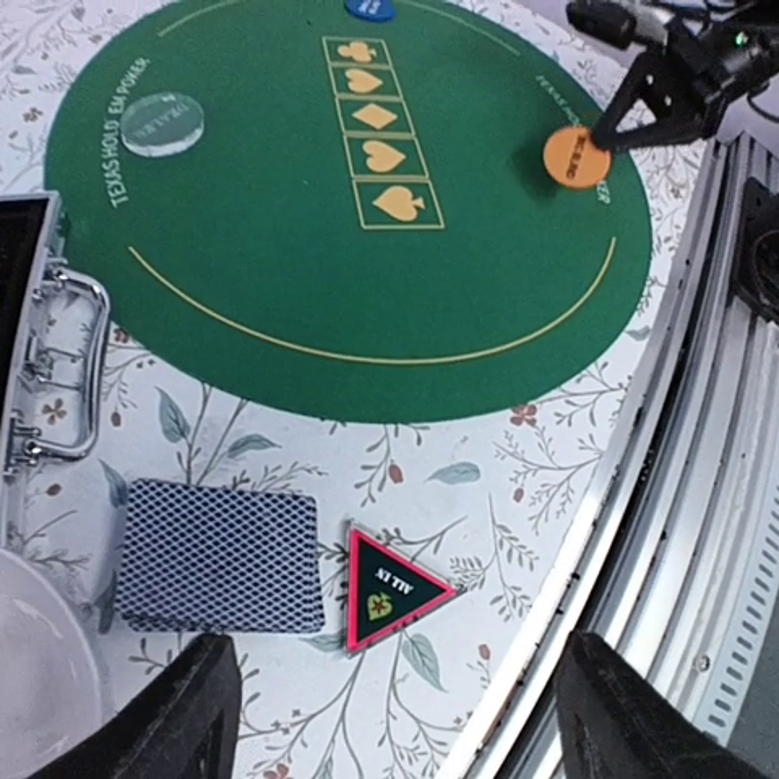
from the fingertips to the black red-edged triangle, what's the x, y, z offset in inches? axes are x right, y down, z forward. (-0.1, 1.9, 6.4)
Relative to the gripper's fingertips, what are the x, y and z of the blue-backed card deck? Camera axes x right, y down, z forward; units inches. (-3.1, 1.0, 5.2)
